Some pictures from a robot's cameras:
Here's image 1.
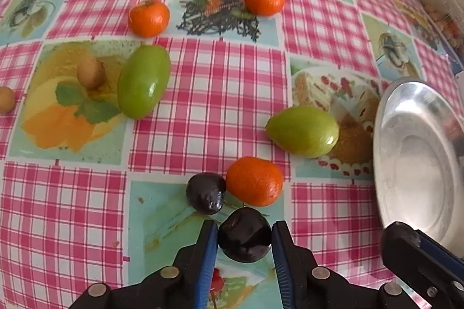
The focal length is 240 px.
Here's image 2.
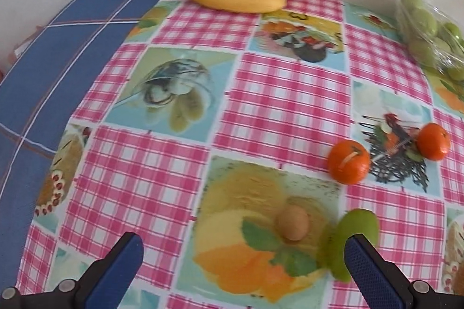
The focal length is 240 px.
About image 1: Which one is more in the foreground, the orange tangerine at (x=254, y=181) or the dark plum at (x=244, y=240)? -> dark plum
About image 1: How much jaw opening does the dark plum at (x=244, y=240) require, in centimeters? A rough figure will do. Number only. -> 3
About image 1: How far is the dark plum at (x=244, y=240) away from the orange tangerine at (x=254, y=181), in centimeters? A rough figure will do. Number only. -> 4
